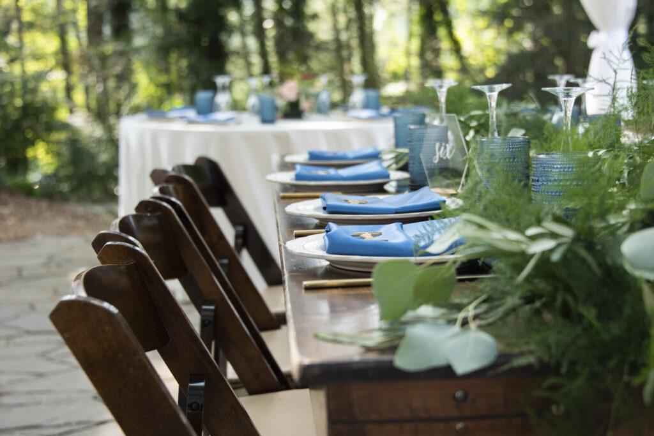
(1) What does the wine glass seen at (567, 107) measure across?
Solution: 0.09m
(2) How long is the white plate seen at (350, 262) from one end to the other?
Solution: 0.28m
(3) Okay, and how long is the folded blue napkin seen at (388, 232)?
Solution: 0.22m
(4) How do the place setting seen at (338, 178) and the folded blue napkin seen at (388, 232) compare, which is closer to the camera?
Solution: the folded blue napkin
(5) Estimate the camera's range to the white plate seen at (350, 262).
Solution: 1.75m
